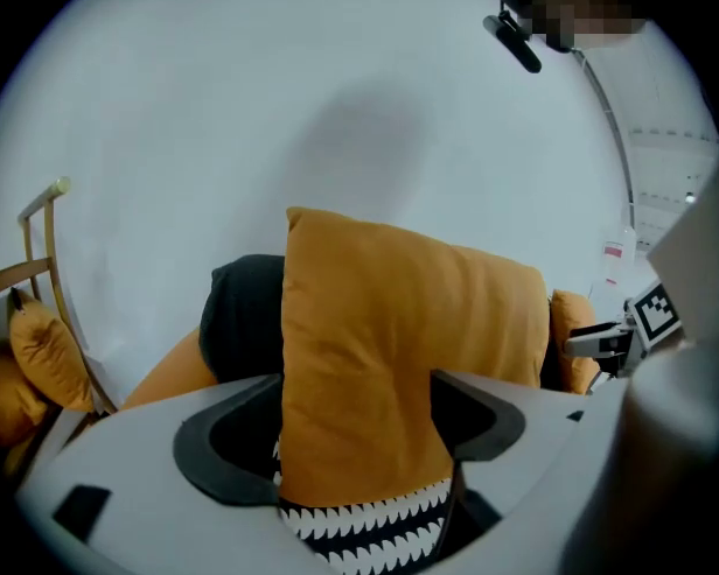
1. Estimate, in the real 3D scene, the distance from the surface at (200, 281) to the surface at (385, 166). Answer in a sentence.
From the surface at (200, 281) to the surface at (385, 166) it is 42cm.
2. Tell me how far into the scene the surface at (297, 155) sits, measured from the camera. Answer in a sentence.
The distance between the lens and the surface at (297, 155) is 25cm.
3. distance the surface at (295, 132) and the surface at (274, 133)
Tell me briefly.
Straight-line distance, the surface at (295, 132) to the surface at (274, 133): 4cm.
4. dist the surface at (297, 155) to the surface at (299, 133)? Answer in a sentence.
Going straight from the surface at (297, 155) to the surface at (299, 133) covers 4cm.
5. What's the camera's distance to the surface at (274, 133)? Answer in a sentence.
The camera's distance to the surface at (274, 133) comes out to 23cm.
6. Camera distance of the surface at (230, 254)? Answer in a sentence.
Along the camera's viewing axis, the surface at (230, 254) is 28cm out.
